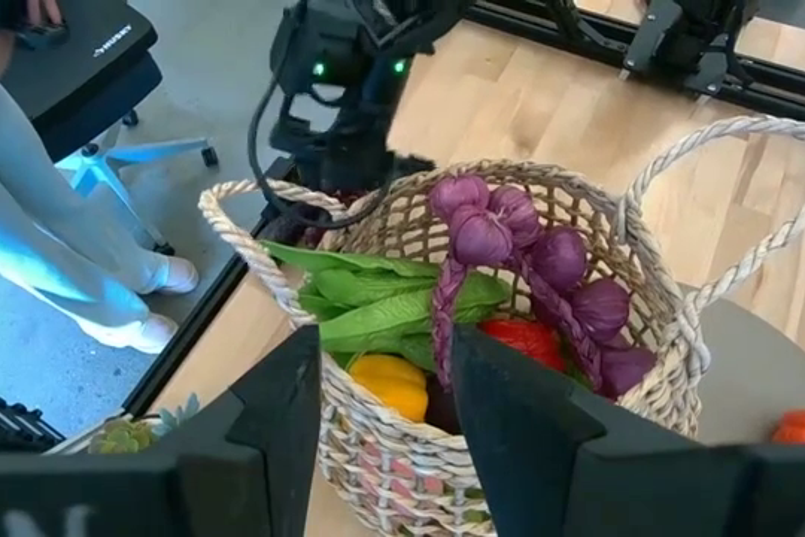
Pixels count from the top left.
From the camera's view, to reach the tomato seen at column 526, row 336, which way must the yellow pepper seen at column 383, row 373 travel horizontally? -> Right
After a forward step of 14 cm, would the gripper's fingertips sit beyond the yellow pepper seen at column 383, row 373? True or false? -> False
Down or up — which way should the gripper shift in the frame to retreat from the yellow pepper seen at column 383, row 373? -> Up
